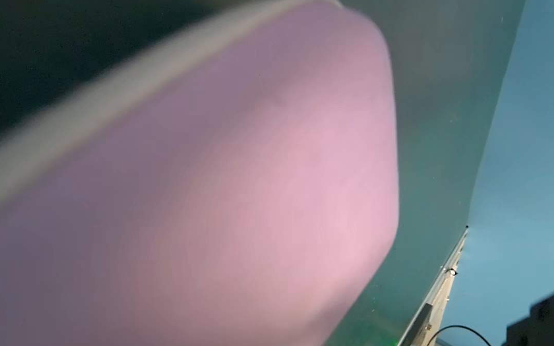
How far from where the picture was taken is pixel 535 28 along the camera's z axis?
0.41 m

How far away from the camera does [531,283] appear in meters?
0.54

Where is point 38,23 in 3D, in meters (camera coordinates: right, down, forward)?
(-0.033, -0.020, 0.056)

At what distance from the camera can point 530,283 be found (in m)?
0.54

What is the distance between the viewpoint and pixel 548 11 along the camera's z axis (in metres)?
0.40

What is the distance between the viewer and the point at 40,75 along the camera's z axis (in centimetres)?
5.9

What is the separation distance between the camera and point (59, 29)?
0.06 meters

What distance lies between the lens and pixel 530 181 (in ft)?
1.59

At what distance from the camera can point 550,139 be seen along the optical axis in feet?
1.48

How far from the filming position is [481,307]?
2.050 feet

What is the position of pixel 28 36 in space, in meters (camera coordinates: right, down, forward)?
(-0.034, -0.018, 0.056)

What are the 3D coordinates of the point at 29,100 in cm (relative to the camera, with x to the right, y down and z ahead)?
(-3.6, -1.0, 6.0)
